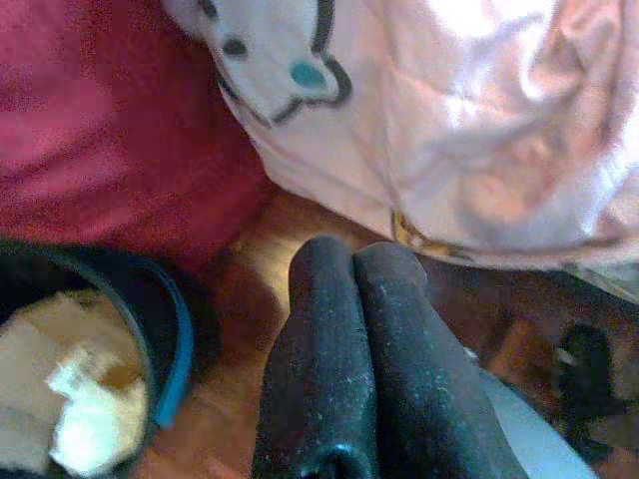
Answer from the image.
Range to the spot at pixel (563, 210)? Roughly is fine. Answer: 229 mm
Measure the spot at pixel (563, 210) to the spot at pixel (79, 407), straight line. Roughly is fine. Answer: 550 mm
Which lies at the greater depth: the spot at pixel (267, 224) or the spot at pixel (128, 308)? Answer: The spot at pixel (267, 224)
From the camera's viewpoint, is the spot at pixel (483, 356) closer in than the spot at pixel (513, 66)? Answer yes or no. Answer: No
